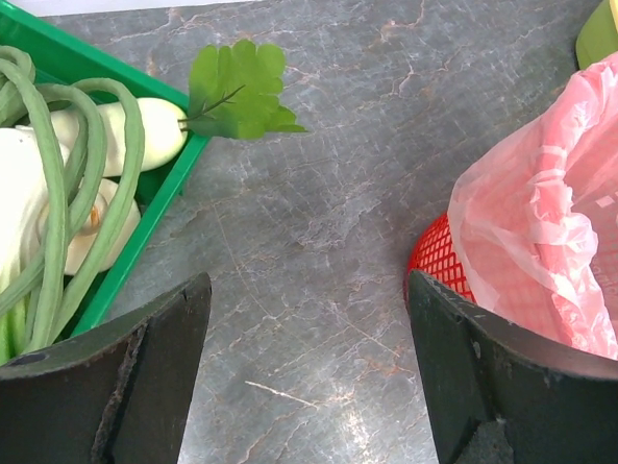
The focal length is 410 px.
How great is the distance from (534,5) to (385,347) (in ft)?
1.658

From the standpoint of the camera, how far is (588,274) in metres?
0.217

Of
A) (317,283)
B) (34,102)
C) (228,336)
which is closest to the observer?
(34,102)

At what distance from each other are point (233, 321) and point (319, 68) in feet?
0.905

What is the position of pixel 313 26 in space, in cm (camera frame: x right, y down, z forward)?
(0.5, -22.6, 44.6)

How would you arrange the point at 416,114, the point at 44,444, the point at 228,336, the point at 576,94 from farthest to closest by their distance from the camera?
the point at 416,114, the point at 228,336, the point at 576,94, the point at 44,444

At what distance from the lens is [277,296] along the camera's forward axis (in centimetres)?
36.9

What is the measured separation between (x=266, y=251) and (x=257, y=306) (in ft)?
0.162

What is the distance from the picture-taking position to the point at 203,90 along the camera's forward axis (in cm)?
29.7

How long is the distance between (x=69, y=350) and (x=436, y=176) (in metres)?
0.413

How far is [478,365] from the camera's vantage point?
86 mm

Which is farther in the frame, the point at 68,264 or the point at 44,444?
the point at 68,264

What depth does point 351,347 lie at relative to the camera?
0.374 m

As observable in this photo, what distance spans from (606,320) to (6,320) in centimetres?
34.2

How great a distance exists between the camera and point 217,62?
28.4 centimetres

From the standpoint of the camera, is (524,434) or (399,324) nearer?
(524,434)

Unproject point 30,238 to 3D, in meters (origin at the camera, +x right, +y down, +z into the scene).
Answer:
(-0.176, 0.004, 0.258)

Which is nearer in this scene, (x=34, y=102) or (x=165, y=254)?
(x=34, y=102)

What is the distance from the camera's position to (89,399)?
2.70 inches

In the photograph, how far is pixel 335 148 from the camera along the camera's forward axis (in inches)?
16.44

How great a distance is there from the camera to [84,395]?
0.222ft

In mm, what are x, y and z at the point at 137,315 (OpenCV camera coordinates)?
(-43, 21, 103)

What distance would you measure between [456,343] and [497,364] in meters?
0.021
